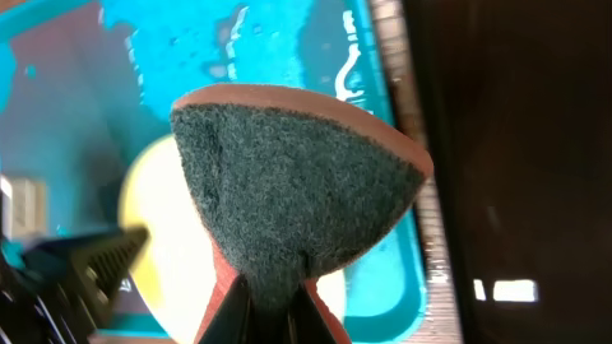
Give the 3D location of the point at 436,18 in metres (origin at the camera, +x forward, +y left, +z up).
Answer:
(0.230, -0.071, 0.085)

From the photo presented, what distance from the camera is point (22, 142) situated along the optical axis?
1.189 ft

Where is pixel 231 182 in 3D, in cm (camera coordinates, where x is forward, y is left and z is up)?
(8.3, 1.5, -0.2)

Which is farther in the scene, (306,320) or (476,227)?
(476,227)

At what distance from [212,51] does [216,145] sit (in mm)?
214

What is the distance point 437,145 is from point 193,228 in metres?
0.193

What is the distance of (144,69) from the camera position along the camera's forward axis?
297mm

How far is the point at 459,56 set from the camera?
23.3 centimetres

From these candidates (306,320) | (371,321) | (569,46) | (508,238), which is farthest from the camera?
(371,321)

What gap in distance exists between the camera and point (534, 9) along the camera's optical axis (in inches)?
8.53

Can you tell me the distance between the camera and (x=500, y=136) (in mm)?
243

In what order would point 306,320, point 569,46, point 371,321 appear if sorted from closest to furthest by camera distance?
point 306,320
point 569,46
point 371,321

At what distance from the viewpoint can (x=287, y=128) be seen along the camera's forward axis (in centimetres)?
8.0

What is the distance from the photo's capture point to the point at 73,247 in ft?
0.884

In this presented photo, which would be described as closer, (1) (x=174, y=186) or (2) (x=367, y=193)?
(2) (x=367, y=193)

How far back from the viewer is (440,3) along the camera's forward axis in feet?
0.744

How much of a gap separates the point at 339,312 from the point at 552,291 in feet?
0.439

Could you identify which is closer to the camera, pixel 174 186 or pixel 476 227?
pixel 476 227

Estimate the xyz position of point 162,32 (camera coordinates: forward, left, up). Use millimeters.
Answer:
(282, 103, 100)

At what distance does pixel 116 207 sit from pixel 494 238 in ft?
0.964

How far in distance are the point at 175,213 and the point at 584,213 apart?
0.271 meters

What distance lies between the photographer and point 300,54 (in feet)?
0.853

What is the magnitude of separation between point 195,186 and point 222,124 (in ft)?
0.049
